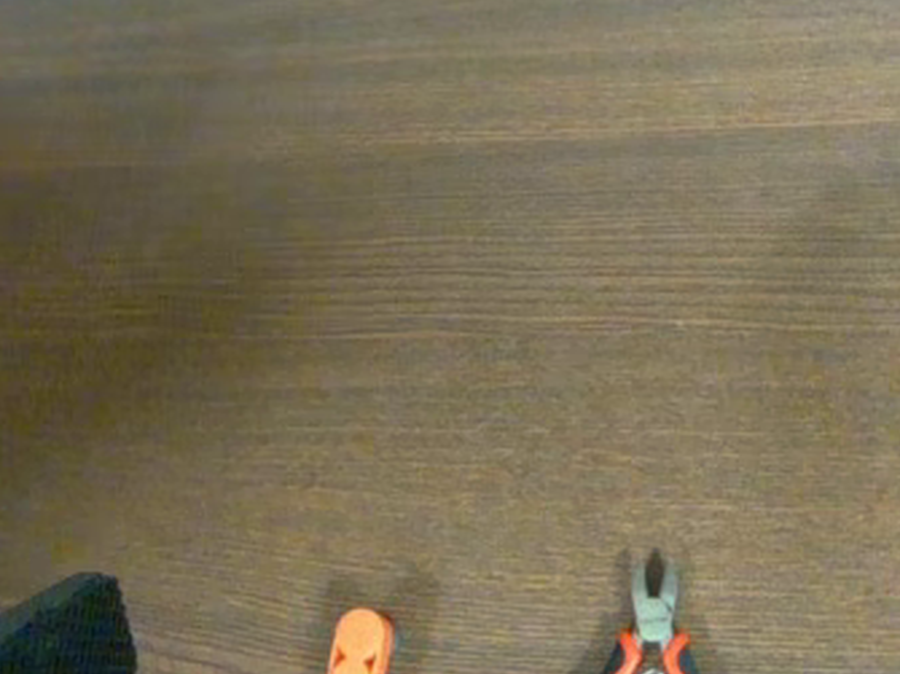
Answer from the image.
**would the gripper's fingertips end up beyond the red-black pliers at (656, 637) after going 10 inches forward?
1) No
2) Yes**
2)

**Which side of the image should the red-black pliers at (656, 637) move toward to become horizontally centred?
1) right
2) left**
2)

